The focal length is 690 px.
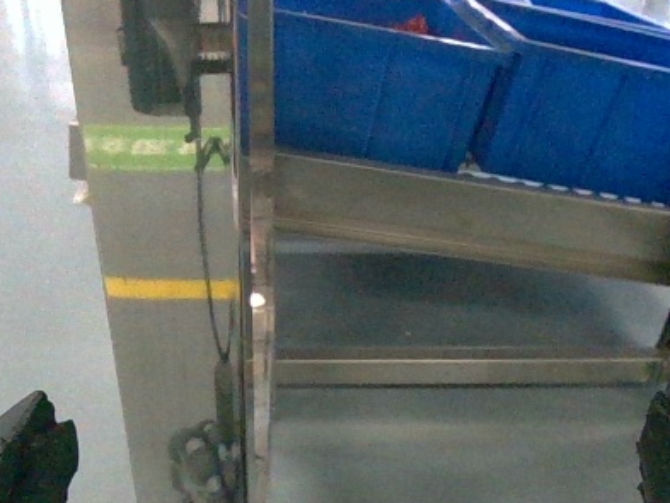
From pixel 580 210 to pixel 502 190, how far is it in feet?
0.352

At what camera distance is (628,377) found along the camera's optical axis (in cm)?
95.6

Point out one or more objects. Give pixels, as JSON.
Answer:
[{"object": "steel post", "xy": [169, 183]}]

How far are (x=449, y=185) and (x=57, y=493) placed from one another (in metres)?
0.781

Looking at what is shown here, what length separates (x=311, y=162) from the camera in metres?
0.816

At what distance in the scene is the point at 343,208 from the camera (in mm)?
854

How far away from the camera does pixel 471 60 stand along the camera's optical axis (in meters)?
0.818

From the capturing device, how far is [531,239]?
2.930 ft

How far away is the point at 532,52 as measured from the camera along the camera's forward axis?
82.3 centimetres

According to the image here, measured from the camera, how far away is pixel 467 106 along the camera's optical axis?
850mm

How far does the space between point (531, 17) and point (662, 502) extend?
3.788ft

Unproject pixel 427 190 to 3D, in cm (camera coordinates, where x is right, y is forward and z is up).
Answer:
(11.0, 84.7, 7.5)

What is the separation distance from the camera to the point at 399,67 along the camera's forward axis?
817 mm

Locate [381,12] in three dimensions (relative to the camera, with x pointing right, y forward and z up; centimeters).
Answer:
(7.0, 109.4, 37.6)

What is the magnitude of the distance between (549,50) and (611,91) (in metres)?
0.103
